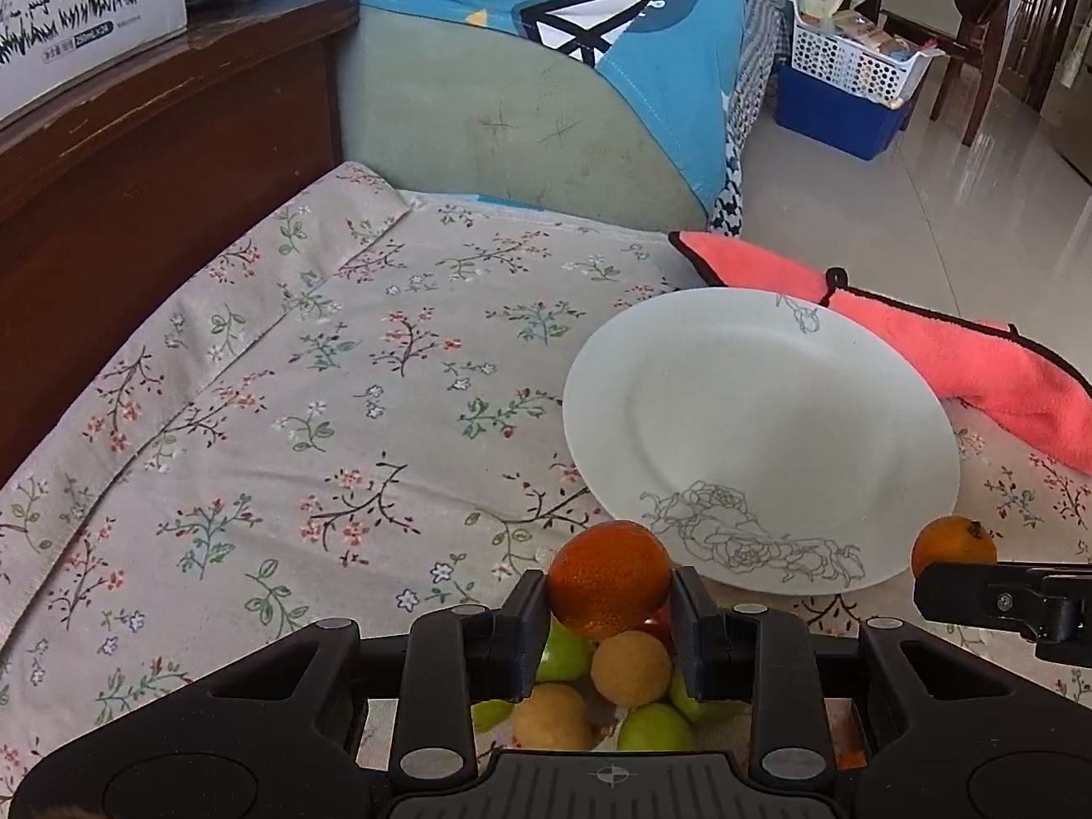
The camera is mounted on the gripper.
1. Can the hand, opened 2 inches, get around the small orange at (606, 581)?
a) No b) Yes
b) Yes
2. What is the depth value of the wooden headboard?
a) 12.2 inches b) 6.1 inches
a) 12.2 inches
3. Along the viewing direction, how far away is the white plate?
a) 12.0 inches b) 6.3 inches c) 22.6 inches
a) 12.0 inches
